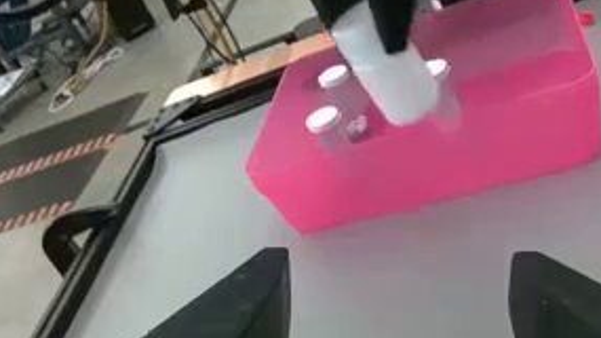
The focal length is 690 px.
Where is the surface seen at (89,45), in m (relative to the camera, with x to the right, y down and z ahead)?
(-1.387, -0.818, 4.591)

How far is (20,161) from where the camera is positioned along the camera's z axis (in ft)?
11.700

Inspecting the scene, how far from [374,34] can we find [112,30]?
4.399 metres

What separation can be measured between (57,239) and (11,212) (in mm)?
2666

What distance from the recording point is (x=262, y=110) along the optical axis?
2.387ft

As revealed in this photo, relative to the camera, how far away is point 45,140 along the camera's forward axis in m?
3.673

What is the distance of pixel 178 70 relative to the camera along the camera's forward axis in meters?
3.616

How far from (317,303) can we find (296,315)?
0.016 metres

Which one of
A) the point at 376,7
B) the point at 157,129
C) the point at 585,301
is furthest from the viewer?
the point at 157,129

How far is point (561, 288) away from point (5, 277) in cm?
280.9

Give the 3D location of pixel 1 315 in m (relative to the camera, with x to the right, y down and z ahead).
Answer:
(-1.025, 0.503, 2.410)

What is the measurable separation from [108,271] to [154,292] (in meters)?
0.078

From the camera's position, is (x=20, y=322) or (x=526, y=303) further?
(x=20, y=322)

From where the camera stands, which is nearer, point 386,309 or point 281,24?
point 386,309

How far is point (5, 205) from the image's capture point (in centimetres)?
318.3

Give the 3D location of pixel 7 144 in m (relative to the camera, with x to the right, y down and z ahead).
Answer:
(-1.617, -0.136, 3.874)

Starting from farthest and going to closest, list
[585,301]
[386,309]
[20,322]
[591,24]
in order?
[20,322] > [591,24] > [386,309] > [585,301]

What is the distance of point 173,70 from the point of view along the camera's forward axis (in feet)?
11.971

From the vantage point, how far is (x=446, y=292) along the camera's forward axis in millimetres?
408

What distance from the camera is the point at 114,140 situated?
323.7 cm

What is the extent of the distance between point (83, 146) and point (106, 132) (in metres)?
0.129

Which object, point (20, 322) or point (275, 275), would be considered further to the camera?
point (20, 322)

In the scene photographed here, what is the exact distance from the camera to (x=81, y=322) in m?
0.564
